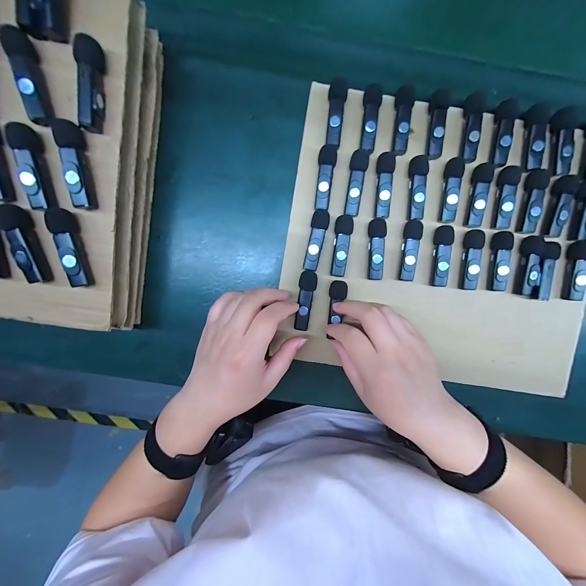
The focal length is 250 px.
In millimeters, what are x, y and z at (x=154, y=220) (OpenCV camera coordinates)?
(-152, -79, 278)

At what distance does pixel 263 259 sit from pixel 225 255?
4.3cm

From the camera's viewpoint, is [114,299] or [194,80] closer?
[114,299]

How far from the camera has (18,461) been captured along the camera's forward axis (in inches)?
41.42

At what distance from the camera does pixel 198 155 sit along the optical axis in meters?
0.277

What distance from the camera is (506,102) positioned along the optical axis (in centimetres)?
25.8

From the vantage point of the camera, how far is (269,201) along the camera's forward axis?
0.929 feet

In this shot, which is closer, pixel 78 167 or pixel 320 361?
pixel 78 167

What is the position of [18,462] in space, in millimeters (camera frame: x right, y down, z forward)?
(-1137, 702, 1053)

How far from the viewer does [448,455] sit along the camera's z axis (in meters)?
0.227

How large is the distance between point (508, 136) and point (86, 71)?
38.5 cm

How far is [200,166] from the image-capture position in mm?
277

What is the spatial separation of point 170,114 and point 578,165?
44.6 centimetres

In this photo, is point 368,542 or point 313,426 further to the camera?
point 313,426

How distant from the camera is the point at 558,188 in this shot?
27.3 cm

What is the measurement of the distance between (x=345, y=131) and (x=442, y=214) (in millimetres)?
137

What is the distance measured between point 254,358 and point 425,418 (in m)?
0.160

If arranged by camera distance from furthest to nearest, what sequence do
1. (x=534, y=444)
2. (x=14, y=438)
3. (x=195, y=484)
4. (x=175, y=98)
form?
(x=14, y=438) → (x=534, y=444) → (x=195, y=484) → (x=175, y=98)

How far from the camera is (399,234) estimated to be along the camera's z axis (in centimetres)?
28.2

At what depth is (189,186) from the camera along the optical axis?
27.6 cm

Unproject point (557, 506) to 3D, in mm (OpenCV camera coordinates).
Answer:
(238, 192, 229)

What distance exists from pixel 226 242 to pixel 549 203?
357 mm

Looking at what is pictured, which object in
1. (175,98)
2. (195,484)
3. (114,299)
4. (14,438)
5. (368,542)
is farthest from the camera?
(14,438)
